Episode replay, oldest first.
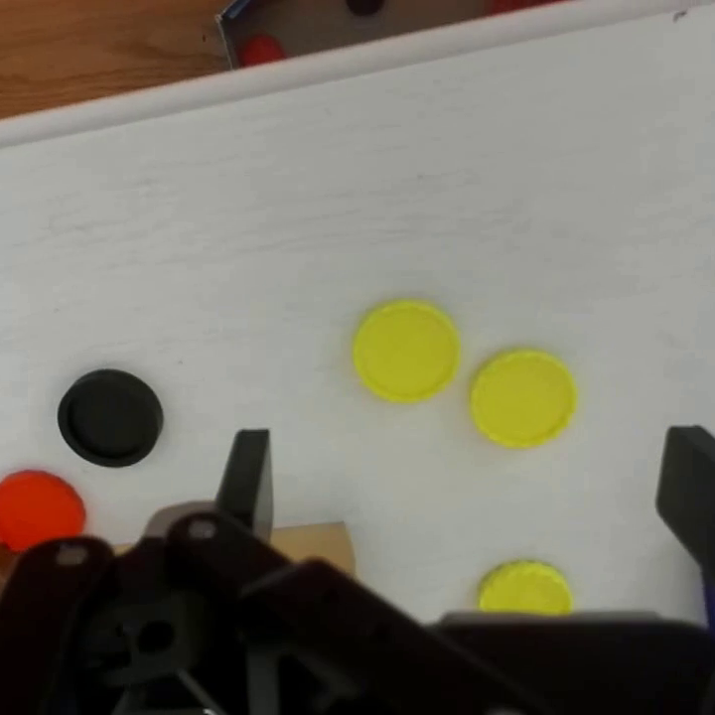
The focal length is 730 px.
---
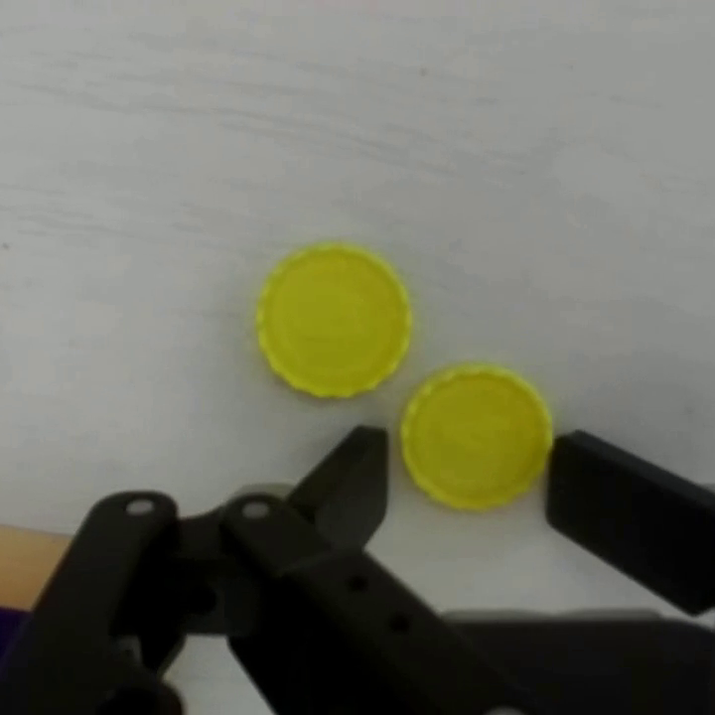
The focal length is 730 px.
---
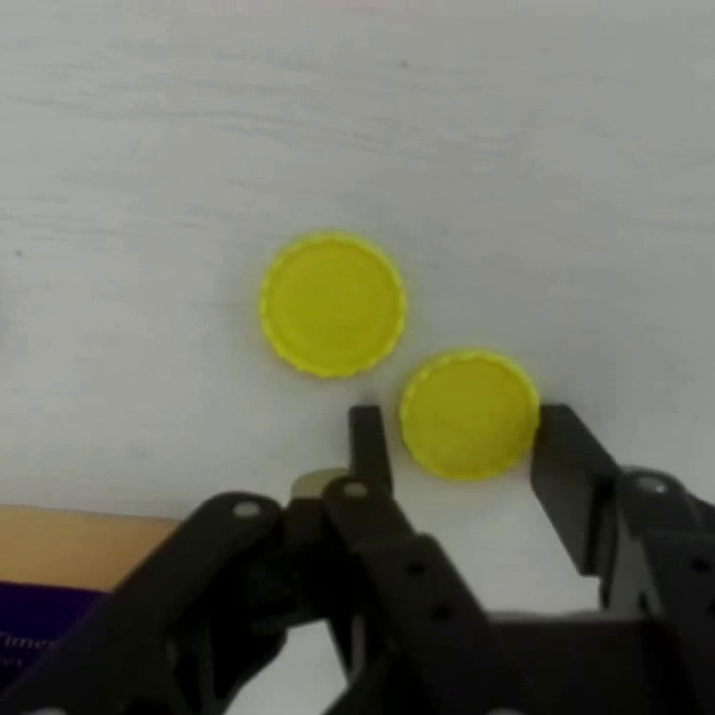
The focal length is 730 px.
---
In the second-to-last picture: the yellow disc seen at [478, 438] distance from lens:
0.151 metres.
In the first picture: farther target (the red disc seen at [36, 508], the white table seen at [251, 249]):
The red disc.
